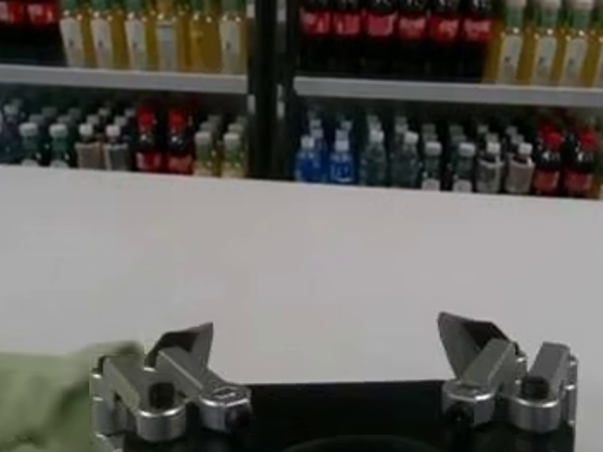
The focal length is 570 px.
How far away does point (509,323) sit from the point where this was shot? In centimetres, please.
~42.9 centimetres
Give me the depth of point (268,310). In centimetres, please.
~43.6 centimetres
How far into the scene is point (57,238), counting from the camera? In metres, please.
~0.516 metres
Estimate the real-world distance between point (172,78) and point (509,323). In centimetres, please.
~104.1 centimetres
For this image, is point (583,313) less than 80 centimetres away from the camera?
yes
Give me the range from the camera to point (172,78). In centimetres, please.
~127.7 centimetres
